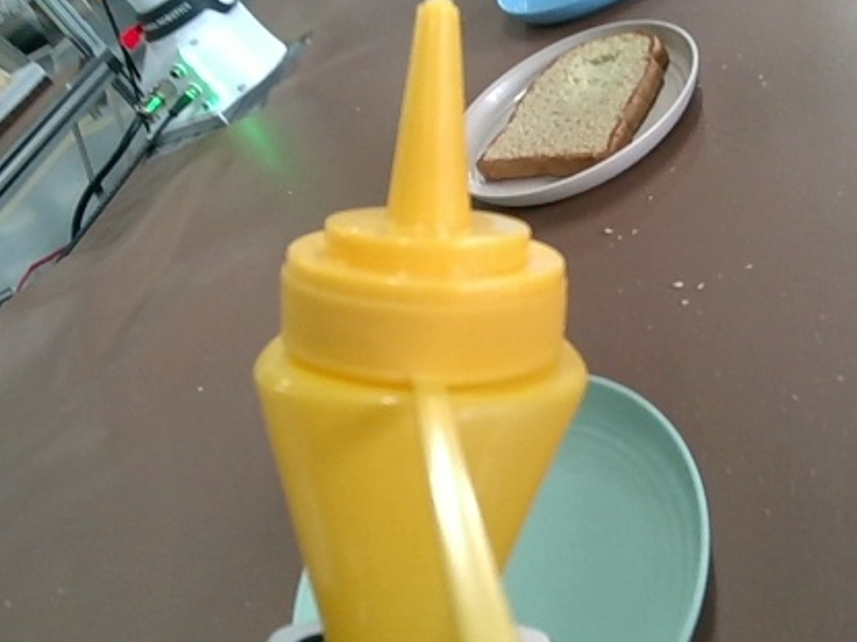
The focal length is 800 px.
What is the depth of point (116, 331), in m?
0.74
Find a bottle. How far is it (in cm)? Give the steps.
Location: (414, 290)
Opposite edges: (271, 435), (579, 358)
Size in pixels = sqrt((579 - 271)^2 + (435 - 358)^2) = 317 px
Physical size: about 3.8 cm
Distance = focal length * physical size / size in pixels = 800 * 3.8 / 317 = 9.6 cm
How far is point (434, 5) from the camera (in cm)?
9.5
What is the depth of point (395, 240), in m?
0.09
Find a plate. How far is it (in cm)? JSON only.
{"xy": [490, 110], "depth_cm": 64.0}
